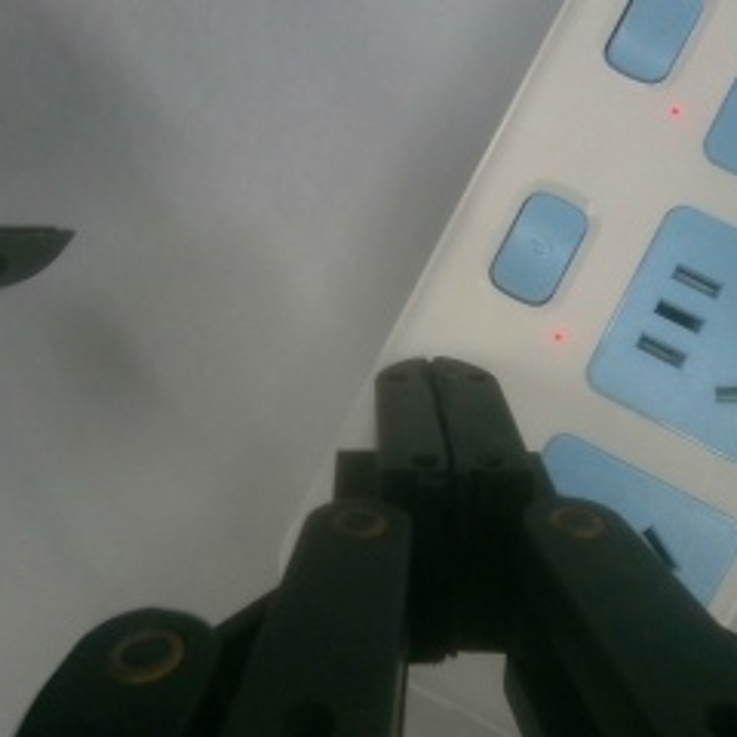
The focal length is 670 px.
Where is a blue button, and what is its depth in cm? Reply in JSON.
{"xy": [545, 237], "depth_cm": 11.1}
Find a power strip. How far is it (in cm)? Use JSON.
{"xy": [726, 164], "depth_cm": 10.9}
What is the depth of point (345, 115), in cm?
14.5
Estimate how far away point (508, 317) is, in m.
0.111
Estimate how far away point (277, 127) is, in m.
0.146
